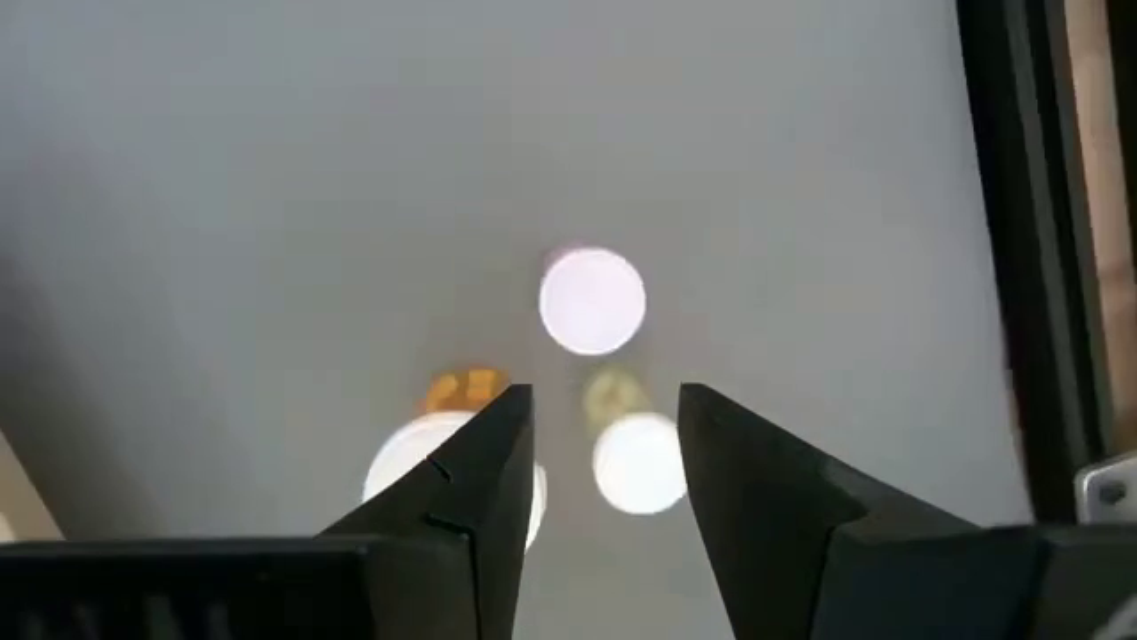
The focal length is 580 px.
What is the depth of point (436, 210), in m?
0.197
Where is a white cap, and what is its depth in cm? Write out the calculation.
Position in the image: (594, 296)
Opposite edges: (539, 301), (645, 301)
Size in pixels = 645 − 539 = 106 px
Real size ≈ 2.7 cm
Distance from the camera = focal length × real size / size in pixels = 580 × 2.7 / 106 = 14.8 cm
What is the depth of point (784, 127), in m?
0.201
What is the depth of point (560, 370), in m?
0.211
